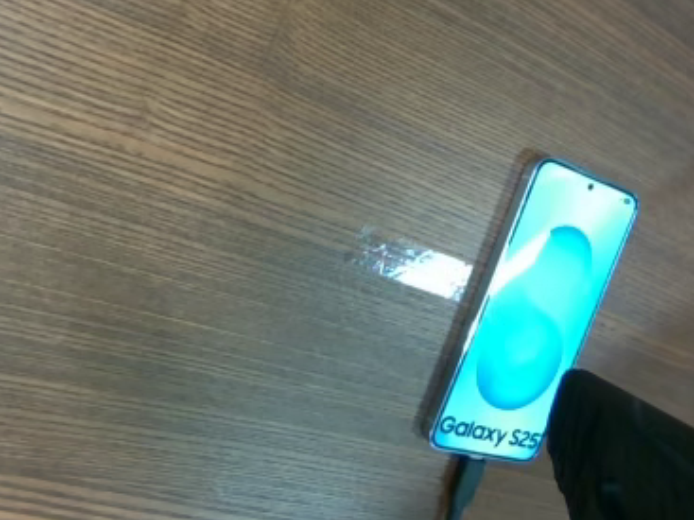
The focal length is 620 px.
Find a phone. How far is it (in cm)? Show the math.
Position in the image: (572, 222)
Endpoints: (479, 456), (589, 175)
Apparent span = sqrt((589 - 479)**2 + (456 - 175)**2) = 302 px
Real span ~ 14.5 cm
Depth = focal length * real span / apparent span = 620 * 14.5 / 302 = 29.8 cm
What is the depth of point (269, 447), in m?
0.263
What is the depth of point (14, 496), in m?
0.229
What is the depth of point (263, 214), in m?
0.242
